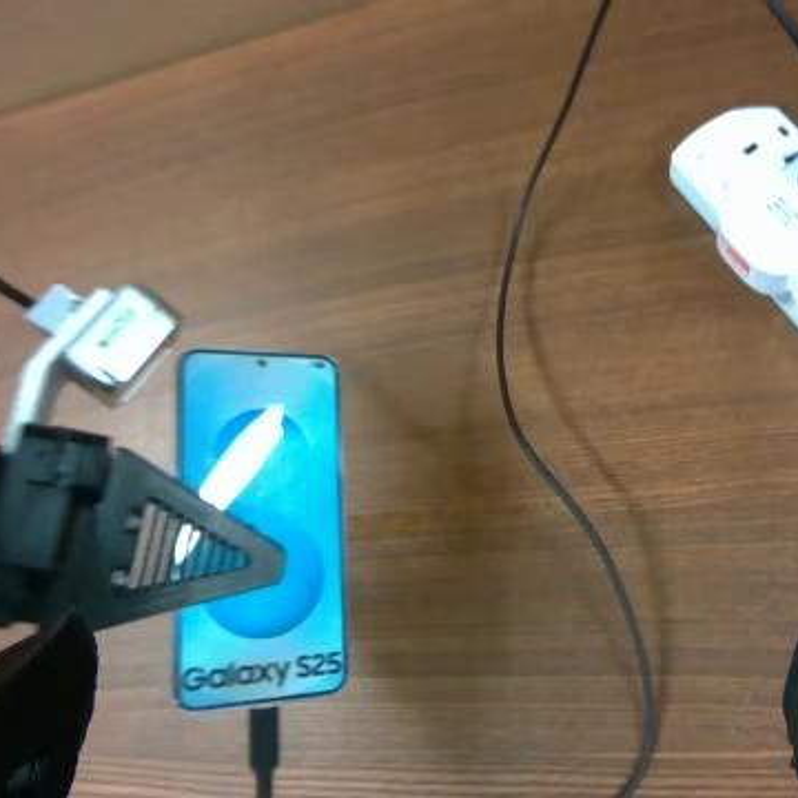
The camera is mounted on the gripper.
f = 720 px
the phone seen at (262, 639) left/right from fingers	0.070 metres to the left
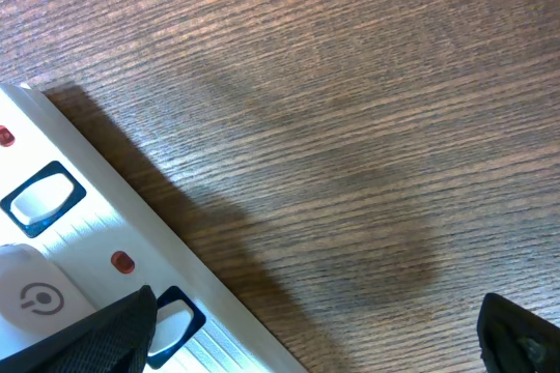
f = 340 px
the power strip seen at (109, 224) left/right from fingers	0.062 metres to the left
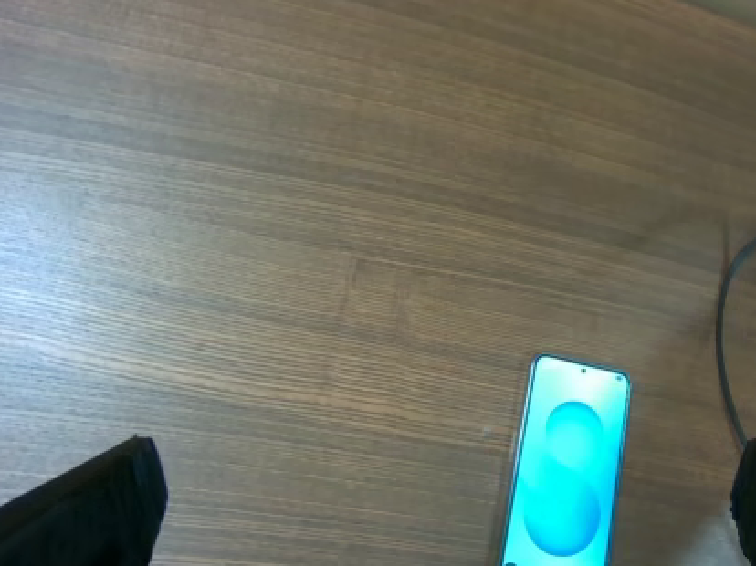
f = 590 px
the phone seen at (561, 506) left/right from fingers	0.067 metres to the right
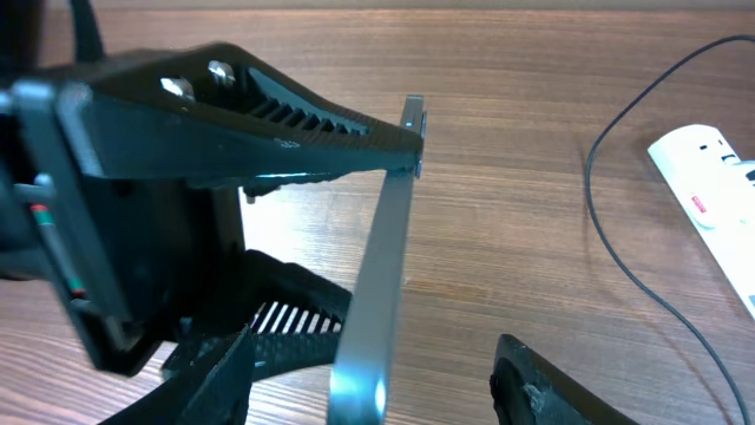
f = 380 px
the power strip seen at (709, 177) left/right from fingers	0.322 metres to the right
